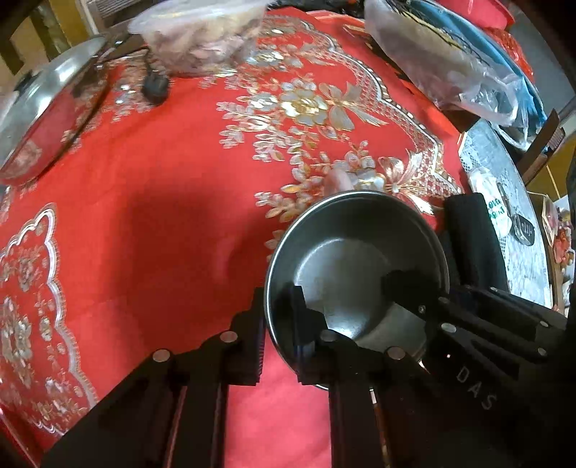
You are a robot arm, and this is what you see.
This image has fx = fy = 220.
Looking at this photo, is the surface at 413,390 or the surface at 155,140 farther from where the picture was taken?
The surface at 155,140.
I want to know how far the surface at 409,252 is from the surface at 413,390.
8.8 cm.
Compute the depth of the surface at 409,252 in camera coordinates.
11.7 cm.
Which is at less depth: the surface at 413,274 or the surface at 130,168?
The surface at 413,274.
